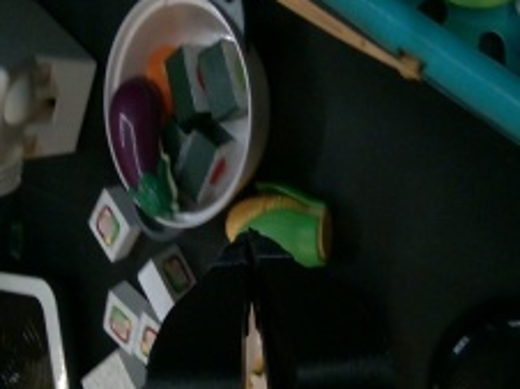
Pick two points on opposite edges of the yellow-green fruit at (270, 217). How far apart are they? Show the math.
True span ≈ 6.3 cm
Edges: (236, 205), (329, 238)
Span in the image = √((329 − 236)² + (238 − 205)²) = 99 px
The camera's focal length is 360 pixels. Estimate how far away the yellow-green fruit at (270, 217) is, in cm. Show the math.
Depth = focal length × true span / span in the image = 360 × 6.3 / 99 = 22.9 cm
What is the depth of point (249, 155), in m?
0.223
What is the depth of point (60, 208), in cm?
36.0
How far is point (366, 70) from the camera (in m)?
0.218
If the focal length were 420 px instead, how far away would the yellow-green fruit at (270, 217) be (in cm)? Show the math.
Depth = focal length × true span / span in the image = 420 × 6.3 / 99 = 26.7 cm
